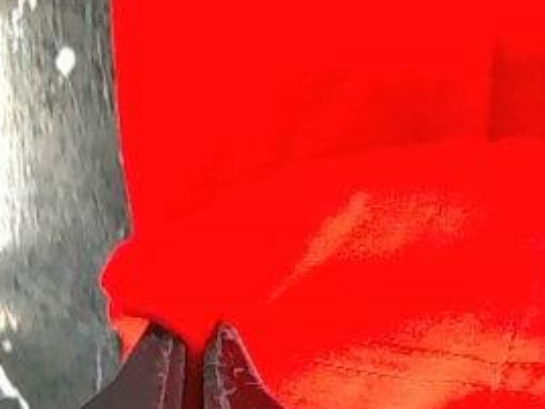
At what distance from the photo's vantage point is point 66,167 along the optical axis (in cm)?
23.8

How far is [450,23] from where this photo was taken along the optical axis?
22.7 cm

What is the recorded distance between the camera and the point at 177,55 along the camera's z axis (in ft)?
0.733

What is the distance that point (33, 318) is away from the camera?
0.252m

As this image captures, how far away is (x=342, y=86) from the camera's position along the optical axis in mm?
226

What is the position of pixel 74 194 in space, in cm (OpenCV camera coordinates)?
(-6.1, -0.3, 24.1)

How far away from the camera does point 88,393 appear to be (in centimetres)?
10.0

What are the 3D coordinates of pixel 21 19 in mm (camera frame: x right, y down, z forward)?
(-72, -53, 224)

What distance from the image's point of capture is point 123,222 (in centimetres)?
24.5

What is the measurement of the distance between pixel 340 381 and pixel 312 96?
9.6 cm

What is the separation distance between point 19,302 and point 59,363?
2.5 centimetres

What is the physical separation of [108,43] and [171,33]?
20 mm

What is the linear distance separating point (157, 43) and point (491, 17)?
94 mm

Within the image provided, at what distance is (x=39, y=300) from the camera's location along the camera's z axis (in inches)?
9.86

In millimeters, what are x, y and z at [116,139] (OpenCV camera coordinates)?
(-47, -20, 237)

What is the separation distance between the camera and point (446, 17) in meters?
0.226
